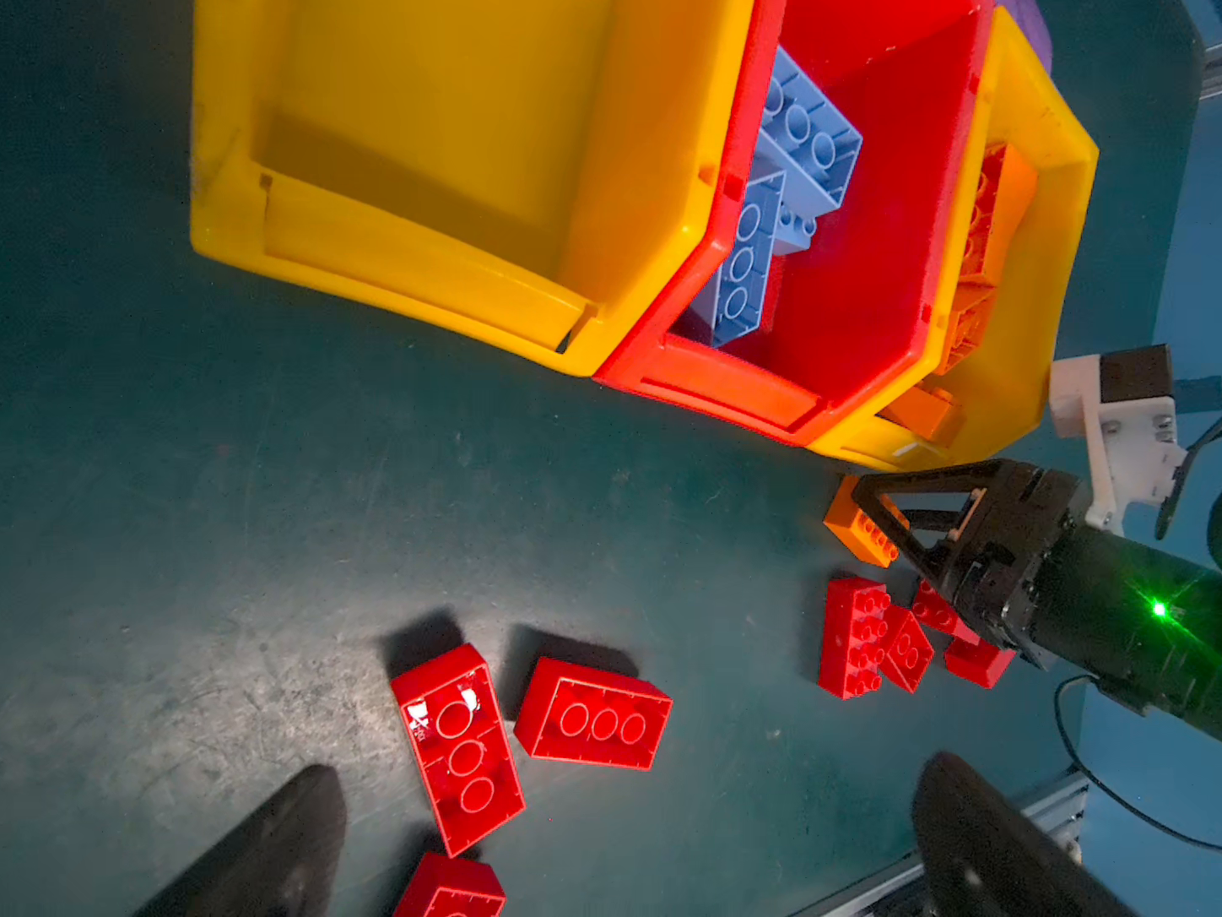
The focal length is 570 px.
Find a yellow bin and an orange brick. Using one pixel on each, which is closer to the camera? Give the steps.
Yellow bin: at (1072, 167), depth: about 29.3 cm
Orange brick: at (847, 533), depth: about 33.1 cm
Compare the depths: 29.3 < 33.1
Answer: yellow bin
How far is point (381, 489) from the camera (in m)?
0.201
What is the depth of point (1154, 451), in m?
0.255
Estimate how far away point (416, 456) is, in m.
0.207
